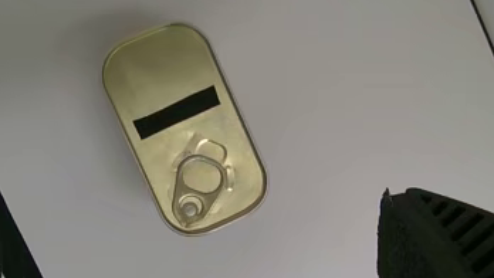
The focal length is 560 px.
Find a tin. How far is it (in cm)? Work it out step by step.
Pixel: (182, 129)
Edges: (142, 33), (227, 223)
Size in the image = sqrt((227 - 142)^2 + (223 - 33)^2) = 208 px
Physical size: about 10.0 cm
Depth = focal length * physical size / size in the image = 560 * 10.0 / 208 = 26.9 cm
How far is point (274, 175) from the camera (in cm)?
32.7
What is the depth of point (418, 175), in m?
0.34
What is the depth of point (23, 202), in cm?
30.5
